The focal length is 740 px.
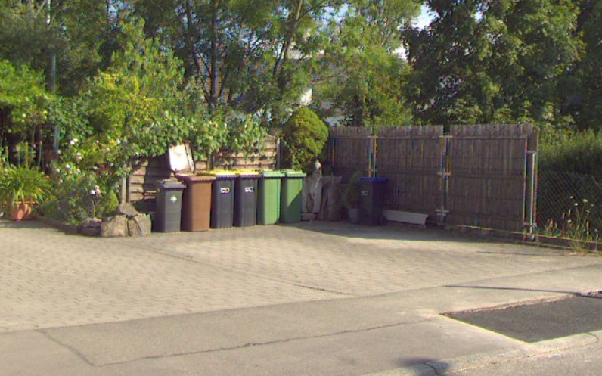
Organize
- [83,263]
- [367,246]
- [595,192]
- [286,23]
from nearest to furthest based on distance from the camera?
[83,263] < [367,246] < [595,192] < [286,23]

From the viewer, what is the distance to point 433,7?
22439 millimetres

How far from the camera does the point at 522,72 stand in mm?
24230

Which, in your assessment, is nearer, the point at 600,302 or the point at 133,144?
the point at 600,302

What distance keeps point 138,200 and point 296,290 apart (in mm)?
6501

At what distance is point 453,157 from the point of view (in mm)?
14295

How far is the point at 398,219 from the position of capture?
15054 millimetres

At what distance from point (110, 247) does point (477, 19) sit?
13.3 meters

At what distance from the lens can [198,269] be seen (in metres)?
9.77

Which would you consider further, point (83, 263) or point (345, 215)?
point (345, 215)

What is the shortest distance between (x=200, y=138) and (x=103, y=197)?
2.40 meters

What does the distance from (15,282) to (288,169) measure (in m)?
7.92

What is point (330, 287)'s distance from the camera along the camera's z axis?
8.57 meters

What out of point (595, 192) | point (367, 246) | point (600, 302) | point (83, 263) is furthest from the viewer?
point (595, 192)

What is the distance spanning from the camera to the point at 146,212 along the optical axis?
1389 centimetres

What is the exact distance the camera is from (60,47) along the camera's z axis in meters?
32.9

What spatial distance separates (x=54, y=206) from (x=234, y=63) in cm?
1577

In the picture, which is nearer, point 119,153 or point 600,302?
point 600,302

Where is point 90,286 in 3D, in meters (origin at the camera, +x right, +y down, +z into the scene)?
(-2.41, 1.08, 8.39)

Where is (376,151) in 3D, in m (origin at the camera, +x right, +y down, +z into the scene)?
(1.56, -0.75, 15.90)

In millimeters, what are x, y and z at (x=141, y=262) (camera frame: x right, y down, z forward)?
(-2204, 978, 10200)

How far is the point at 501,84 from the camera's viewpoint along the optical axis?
21888 mm

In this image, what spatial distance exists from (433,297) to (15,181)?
991cm
